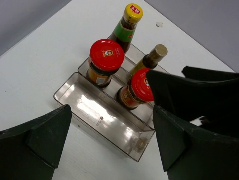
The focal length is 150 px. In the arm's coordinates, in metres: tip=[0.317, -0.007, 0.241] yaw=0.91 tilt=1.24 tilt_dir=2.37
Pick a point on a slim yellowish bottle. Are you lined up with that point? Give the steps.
Slim yellowish bottle: pixel (153, 56)
Spot straight below the gripper: (85, 128)
Offset right in the image ≈ 0.109 m
Offset up in the image ≈ 0.135 m
Image right, in the arm's axes = (cos(yaw), sin(yaw)) = (cos(0.91), sin(0.91)) = (0.614, 0.790)
Image up, in the arm's axes = (-sin(yaw), cos(yaw)) = (-0.790, 0.614)
Move = offset right × image right + offset up × image up = 0.109 × (0.614, 0.790) + 0.135 × (-0.790, 0.614) = (-0.040, 0.169) m
New position = tip + move = (0.317, -0.007) + (-0.040, 0.169) = (0.277, 0.162) m
Length of the move = √((-0.040)² + 0.169²) = 0.174 m
Lined up (within 0.02 m)? 0.174 ≥ 0.02, so no
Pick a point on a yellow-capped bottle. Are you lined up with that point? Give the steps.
Yellow-capped bottle: pixel (126, 30)
Spot straight below the gripper: (85, 128)
Offset right in the image ≈ 0.045 m
Offset up in the image ≈ 0.168 m
Image right, in the arm's axes = (cos(yaw), sin(yaw)) = (cos(0.91), sin(0.91)) = (0.614, 0.790)
Image up, in the arm's axes = (-sin(yaw), cos(yaw)) = (-0.790, 0.614)
Move = offset right × image right + offset up × image up = 0.045 × (0.614, 0.790) + 0.168 × (-0.790, 0.614) = (-0.105, 0.139) m
New position = tip + move = (0.317, -0.007) + (-0.105, 0.139) = (0.212, 0.132) m
Length of the move = √((-0.105)² + 0.139²) = 0.174 m
Lined up (within 0.02 m)? 0.174 ≥ 0.02, so no
